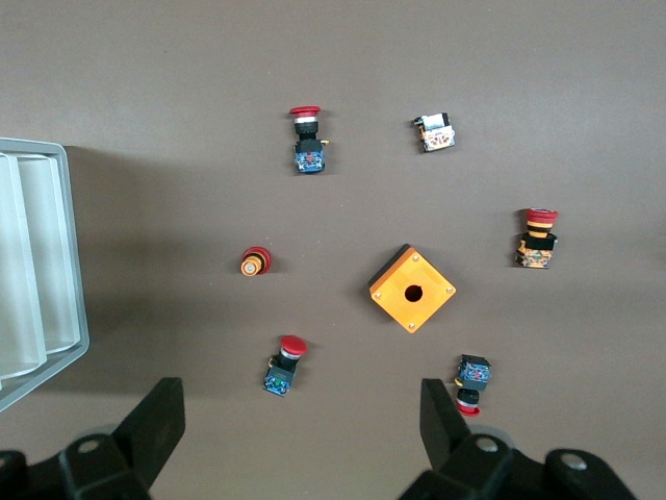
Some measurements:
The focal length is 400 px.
does the orange cube exceed 12 inches in distance from the camera
Answer: Yes
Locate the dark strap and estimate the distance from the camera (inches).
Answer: Dark strap not found
Where along the depth axis is the surface at (562, 443), counting from the camera? In inches, please. Number only.
Answer: 23.5
